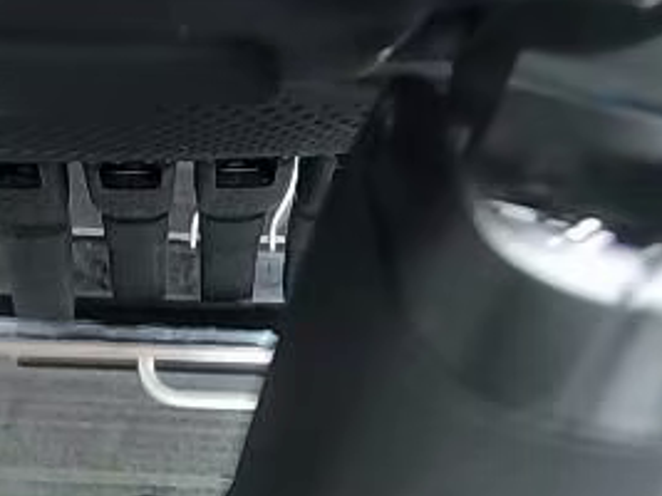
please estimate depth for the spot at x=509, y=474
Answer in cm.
6.5
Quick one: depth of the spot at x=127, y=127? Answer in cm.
7.3
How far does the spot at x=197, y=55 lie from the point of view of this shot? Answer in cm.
6.0
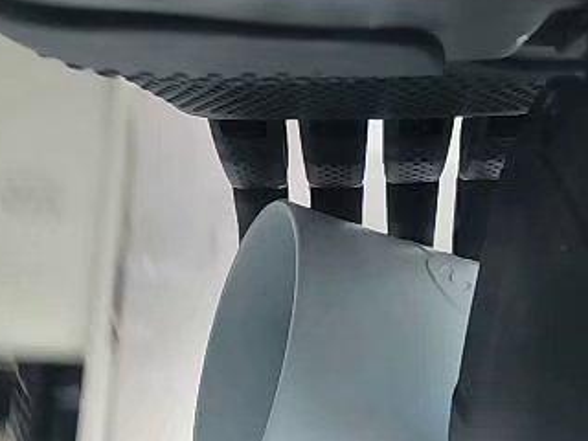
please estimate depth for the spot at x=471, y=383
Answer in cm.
7.6
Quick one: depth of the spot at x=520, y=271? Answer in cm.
6.3
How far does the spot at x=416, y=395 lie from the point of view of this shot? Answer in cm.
9.4
